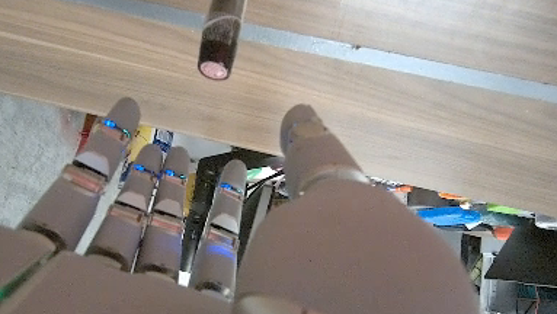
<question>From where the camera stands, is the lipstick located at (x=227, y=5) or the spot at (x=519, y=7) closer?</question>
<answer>The lipstick located at (x=227, y=5)</answer>
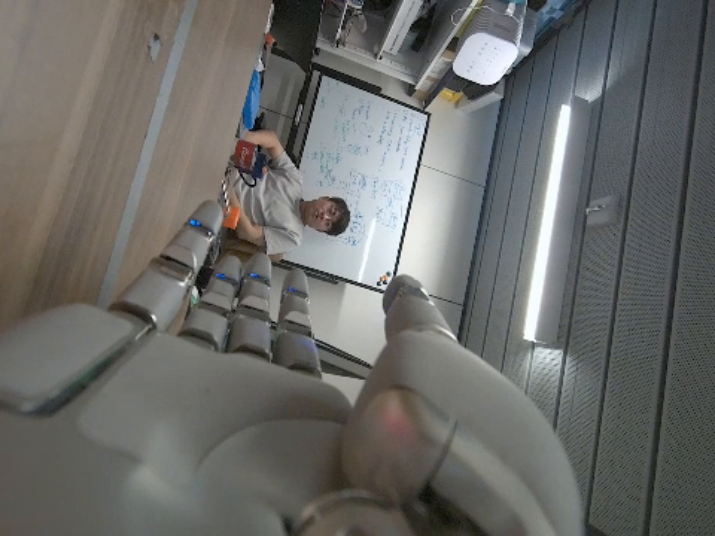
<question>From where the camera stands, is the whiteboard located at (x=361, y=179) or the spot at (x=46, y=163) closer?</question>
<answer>The spot at (x=46, y=163)</answer>
